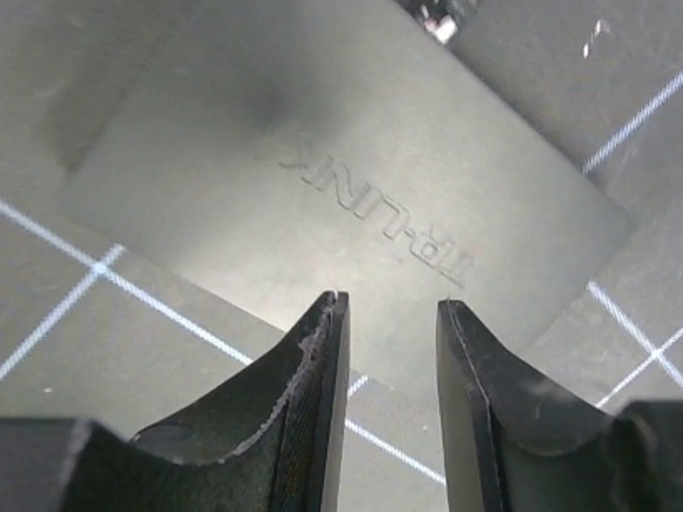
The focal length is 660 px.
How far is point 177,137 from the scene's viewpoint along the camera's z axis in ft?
0.578

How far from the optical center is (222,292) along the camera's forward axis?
200mm

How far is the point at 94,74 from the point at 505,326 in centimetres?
15.3

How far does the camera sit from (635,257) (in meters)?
0.258

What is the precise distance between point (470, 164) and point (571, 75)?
5.5cm

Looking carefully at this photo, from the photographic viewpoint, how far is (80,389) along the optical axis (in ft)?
0.774

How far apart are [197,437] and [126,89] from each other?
0.473ft

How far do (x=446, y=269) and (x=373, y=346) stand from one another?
0.036 metres

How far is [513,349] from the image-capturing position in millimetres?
234

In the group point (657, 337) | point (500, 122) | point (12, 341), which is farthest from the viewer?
point (657, 337)

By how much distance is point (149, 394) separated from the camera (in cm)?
24.2

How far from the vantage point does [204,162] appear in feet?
0.592

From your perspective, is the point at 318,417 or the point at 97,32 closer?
the point at 318,417

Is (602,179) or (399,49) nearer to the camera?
(399,49)

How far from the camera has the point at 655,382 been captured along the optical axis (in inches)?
11.57

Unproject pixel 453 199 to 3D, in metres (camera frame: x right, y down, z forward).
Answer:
(0.035, -0.018, 0.201)

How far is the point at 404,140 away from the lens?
0.621 ft

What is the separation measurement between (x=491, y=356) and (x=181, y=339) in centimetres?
15.3

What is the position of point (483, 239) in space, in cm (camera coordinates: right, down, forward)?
(4.6, -0.5, 21.0)

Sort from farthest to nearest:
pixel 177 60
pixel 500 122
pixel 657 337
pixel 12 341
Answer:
pixel 657 337, pixel 12 341, pixel 500 122, pixel 177 60

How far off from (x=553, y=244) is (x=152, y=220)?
127mm

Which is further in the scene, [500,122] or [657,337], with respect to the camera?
[657,337]

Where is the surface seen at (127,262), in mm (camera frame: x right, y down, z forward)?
(-68, 2, 217)
